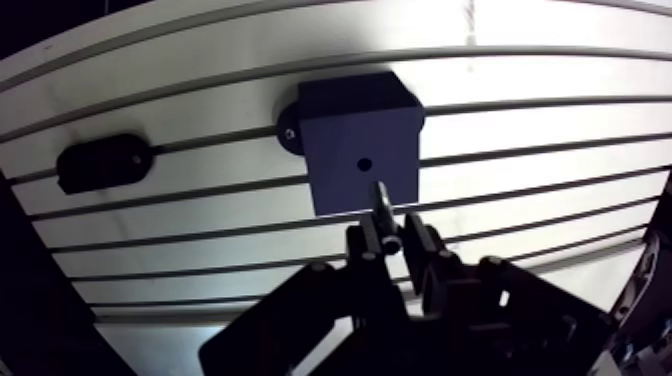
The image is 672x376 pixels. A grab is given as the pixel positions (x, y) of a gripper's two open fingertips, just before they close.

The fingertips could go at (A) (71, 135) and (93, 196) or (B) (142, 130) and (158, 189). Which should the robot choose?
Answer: A

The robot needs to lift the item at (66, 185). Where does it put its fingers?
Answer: [[95, 133], [111, 190]]

